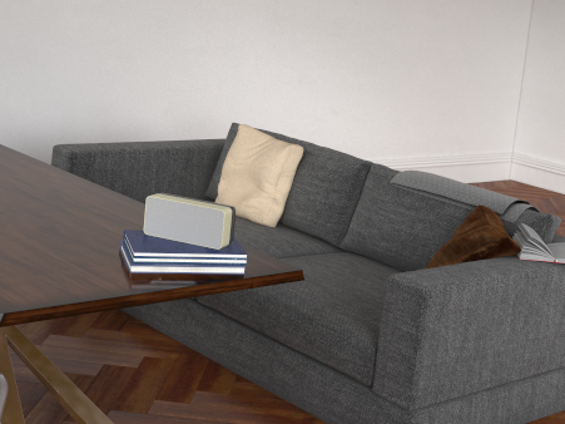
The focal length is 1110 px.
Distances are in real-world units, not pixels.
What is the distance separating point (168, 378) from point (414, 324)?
1.18 m

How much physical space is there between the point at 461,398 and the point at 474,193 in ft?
3.50

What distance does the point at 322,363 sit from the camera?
14.1 feet

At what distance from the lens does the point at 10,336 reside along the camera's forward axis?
4016mm

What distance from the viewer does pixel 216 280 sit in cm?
333

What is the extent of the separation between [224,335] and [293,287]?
374 mm

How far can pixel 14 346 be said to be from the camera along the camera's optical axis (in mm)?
4012

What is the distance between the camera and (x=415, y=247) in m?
4.97

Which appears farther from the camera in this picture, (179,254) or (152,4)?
(152,4)

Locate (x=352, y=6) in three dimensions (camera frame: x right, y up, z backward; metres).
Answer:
(0.51, 1.50, -8.06)

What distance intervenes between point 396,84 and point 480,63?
3.25ft

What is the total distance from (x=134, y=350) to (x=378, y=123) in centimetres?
413

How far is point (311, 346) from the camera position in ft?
14.0

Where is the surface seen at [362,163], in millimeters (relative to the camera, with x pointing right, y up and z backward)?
(391, 235, -5391)

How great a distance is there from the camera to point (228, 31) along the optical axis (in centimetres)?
741

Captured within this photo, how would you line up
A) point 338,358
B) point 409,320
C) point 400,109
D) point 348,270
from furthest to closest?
point 400,109, point 348,270, point 338,358, point 409,320

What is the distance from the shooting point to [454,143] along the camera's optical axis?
9138 millimetres

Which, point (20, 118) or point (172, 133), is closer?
point (20, 118)

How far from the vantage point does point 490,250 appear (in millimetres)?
4331

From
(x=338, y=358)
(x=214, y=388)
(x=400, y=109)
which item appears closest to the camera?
(x=338, y=358)

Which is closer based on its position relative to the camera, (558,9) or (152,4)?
(152,4)

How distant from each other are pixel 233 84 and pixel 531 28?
3.18 m

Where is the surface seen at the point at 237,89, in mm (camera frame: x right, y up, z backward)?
(-304, 832, -7573)
